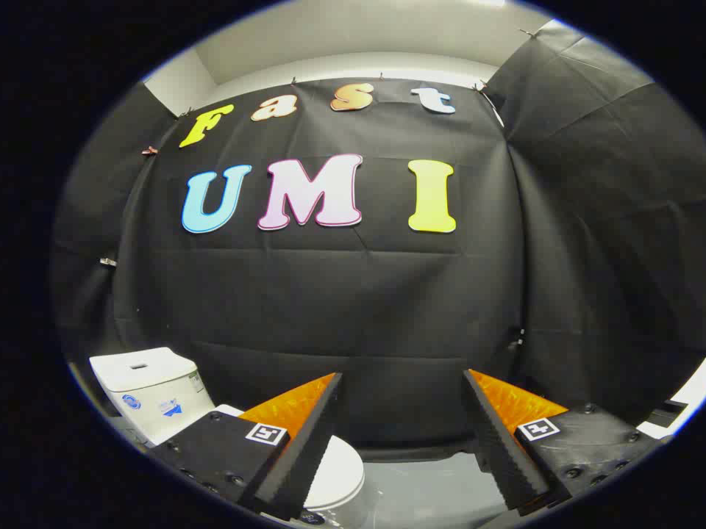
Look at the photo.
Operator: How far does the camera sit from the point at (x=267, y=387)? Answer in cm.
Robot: 67.8 centimetres
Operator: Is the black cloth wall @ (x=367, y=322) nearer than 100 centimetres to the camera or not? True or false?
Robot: true
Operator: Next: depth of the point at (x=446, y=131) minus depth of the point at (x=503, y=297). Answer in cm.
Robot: 15.4 centimetres
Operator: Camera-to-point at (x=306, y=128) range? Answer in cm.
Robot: 89.9 centimetres
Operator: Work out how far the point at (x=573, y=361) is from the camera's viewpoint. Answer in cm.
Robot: 48.6 centimetres
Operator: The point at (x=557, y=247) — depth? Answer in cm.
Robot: 62.6 centimetres
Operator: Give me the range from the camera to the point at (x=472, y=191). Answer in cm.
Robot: 81.8 centimetres
